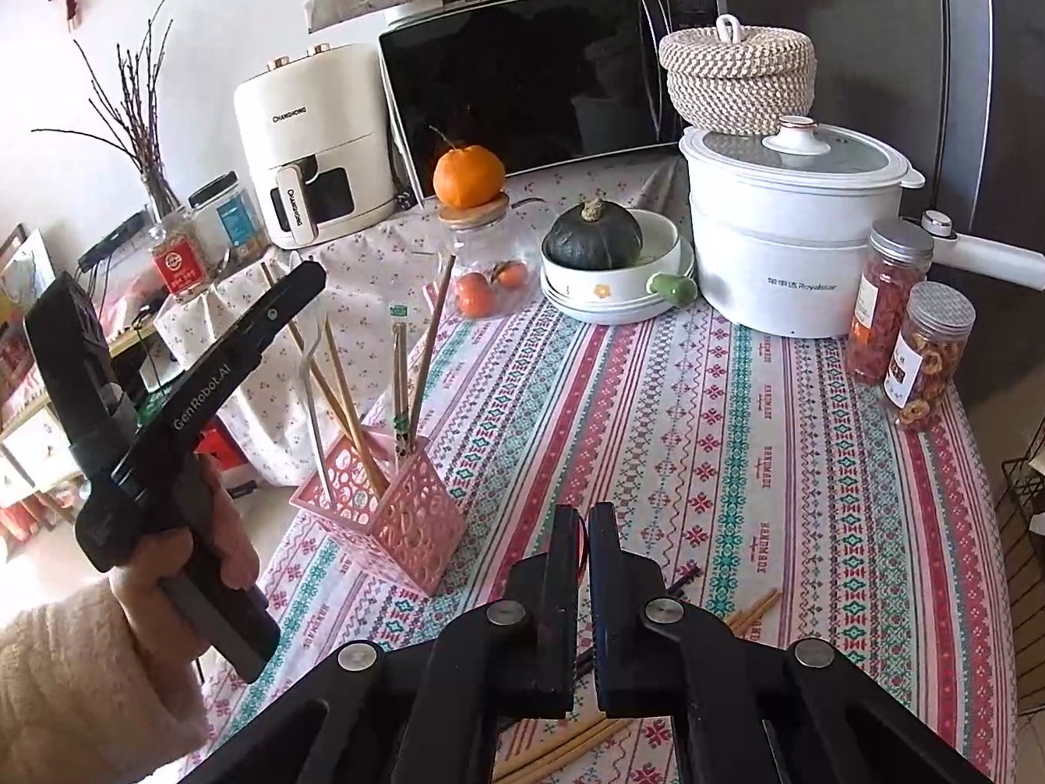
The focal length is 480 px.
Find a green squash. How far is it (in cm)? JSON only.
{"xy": [595, 238], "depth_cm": 46.4}
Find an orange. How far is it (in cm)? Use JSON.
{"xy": [471, 175], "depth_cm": 46.5}
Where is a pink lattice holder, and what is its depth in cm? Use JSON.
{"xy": [404, 526], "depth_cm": 28.5}
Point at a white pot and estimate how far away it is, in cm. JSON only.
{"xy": [794, 222], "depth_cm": 35.4}
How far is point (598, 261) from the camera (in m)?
0.468
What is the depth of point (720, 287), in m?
0.461
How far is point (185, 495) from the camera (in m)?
0.156
